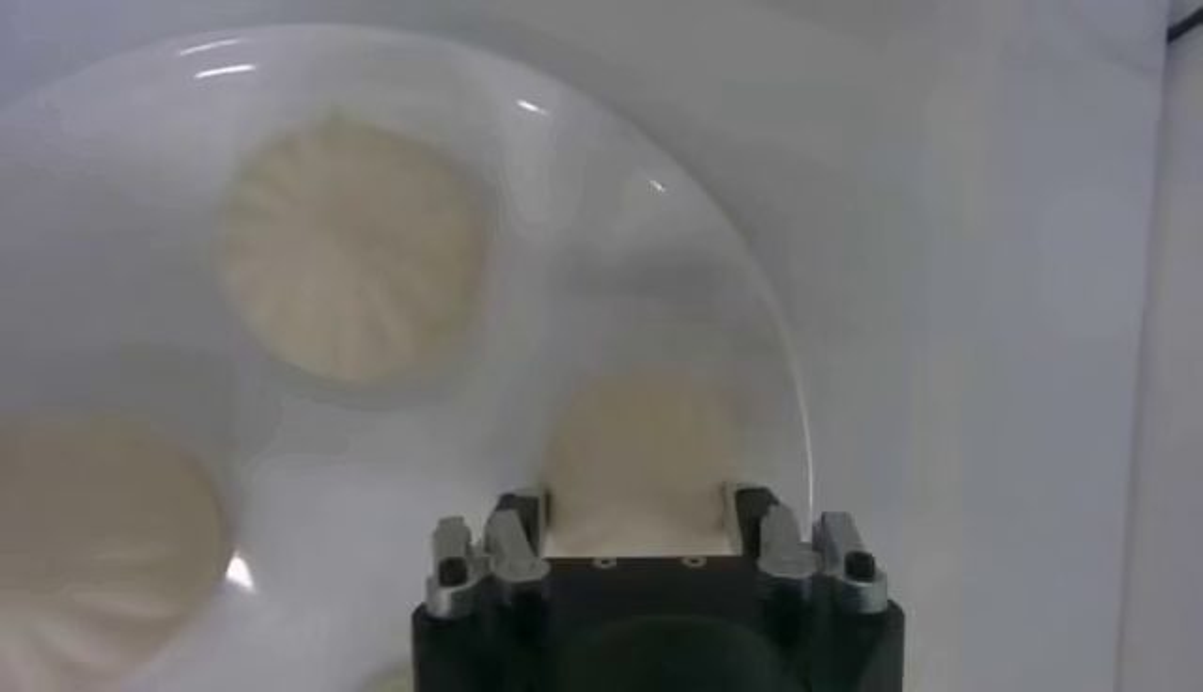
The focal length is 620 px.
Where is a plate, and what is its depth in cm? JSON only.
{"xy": [624, 283], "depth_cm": 23.3}
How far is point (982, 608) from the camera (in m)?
0.287
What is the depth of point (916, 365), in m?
0.274
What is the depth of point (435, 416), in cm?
21.8
